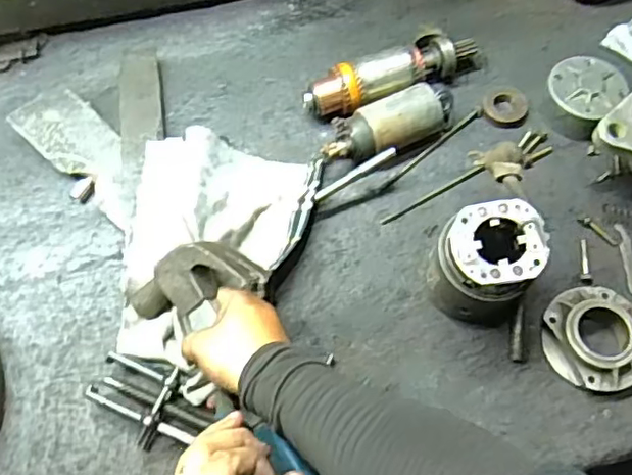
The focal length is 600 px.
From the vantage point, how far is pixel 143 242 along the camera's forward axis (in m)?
0.55

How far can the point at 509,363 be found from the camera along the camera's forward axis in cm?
53.1

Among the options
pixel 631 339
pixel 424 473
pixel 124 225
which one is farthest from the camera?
pixel 124 225

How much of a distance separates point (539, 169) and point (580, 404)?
9.03 inches

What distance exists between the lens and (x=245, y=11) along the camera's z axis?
713 mm

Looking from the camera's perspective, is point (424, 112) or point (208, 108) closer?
point (424, 112)

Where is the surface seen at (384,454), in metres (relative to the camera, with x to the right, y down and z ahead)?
(0.037, 0.118, 0.329)

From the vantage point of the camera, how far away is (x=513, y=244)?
45.8cm

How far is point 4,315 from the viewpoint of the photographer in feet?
1.79

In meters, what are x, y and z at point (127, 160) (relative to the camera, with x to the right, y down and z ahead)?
(-0.187, -0.076, 0.599)

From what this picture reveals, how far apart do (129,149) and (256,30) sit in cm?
21.6

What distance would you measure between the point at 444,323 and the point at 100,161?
36.9 cm

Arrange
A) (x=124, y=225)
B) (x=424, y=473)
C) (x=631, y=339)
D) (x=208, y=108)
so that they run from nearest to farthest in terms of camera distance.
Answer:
(x=424, y=473), (x=631, y=339), (x=124, y=225), (x=208, y=108)

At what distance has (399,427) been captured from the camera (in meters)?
0.33

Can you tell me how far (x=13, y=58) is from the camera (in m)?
0.68

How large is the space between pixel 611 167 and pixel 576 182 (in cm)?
3.8

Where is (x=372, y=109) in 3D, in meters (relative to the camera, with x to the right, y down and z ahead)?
(0.055, -0.125, 0.585)

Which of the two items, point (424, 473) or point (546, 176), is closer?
point (424, 473)

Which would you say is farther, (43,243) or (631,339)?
(43,243)

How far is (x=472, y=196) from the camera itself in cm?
60.4

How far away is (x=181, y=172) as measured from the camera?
1.889ft

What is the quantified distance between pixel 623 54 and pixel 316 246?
0.41m

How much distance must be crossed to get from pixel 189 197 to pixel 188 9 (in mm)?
298
